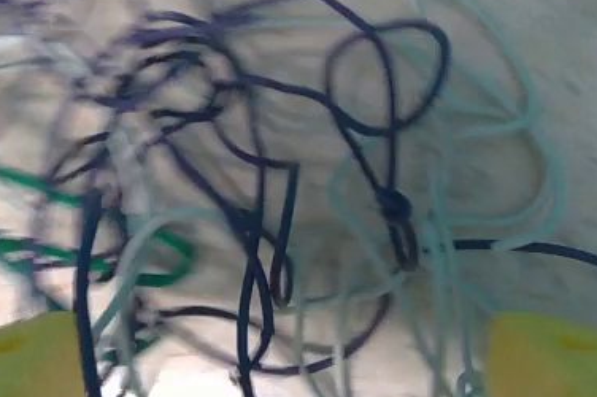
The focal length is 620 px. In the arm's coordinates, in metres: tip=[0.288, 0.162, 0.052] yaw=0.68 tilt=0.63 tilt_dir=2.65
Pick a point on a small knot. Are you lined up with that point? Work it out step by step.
Small knot: at (396, 208)
Where the gripper would land if lowered straight down: (339, 294)
Offset right in the picture ≈ 0.012 m
Offset up in the picture ≈ 0.018 m
Picture right, in the arm's axes = (cos(yaw), sin(yaw)) = (cos(0.68), sin(0.68)) = (0.778, 0.629)
Picture up, in the arm's axes = (-sin(yaw), cos(yaw)) = (-0.629, 0.778)
Move = offset right * picture right + offset up * picture up = 0.012 * (0.778, 0.629) + 0.018 * (-0.629, 0.778) = (-0.002, 0.022) m
Target = tip + move = (0.288, 0.162) + (-0.002, 0.022) = (0.286, 0.184) m
Length of the move = sqrt((-0.002)^2 + 0.022^2) = 0.022 m
Lined up (within 0.02 m)? 0.022 >= 0.02, so no
